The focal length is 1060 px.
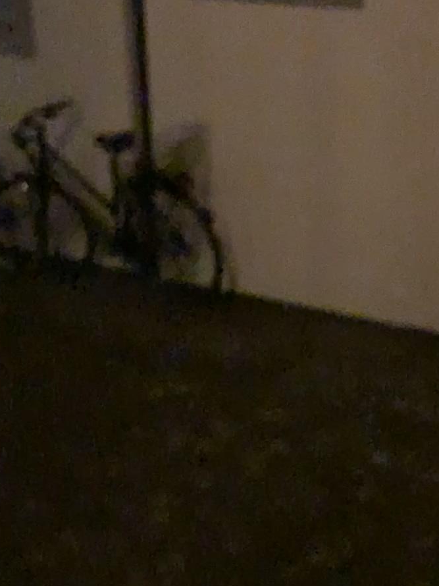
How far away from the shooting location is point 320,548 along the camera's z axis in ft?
10.7

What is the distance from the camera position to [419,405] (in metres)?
4.29

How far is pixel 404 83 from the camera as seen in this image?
4673 mm

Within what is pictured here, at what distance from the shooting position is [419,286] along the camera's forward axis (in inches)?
193

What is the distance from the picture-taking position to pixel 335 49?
4906mm

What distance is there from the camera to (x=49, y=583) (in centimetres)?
321

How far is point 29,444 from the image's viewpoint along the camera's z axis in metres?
4.24

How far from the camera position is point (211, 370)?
16.2 feet

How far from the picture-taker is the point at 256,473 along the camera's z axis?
12.6 feet
